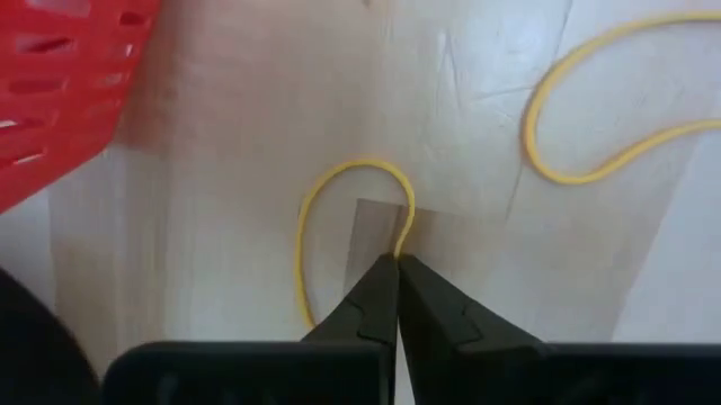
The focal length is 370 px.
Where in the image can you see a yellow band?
[331,174]

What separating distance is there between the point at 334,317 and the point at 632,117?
0.100 metres

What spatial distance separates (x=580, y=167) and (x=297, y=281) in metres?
0.092

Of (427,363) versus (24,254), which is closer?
(427,363)

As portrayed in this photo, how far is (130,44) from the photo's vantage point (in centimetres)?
9.0

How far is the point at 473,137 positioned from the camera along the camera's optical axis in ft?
0.342

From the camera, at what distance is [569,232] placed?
0.112 m

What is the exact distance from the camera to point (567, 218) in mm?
111

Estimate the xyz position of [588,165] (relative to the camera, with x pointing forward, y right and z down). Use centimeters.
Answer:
(10.7, 6.7, -1.1)

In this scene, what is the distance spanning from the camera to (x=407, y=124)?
0.103 m

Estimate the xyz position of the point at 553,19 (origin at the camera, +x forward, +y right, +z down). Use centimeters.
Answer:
(9.6, 5.1, -4.9)

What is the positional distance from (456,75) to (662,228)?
80 mm

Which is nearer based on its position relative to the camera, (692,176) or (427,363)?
(427,363)

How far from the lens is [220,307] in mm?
120

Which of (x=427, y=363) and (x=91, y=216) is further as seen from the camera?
(x=91, y=216)

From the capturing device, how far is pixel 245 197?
0.359ft

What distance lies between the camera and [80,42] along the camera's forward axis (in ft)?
0.243

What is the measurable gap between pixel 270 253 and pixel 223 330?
0.033 metres
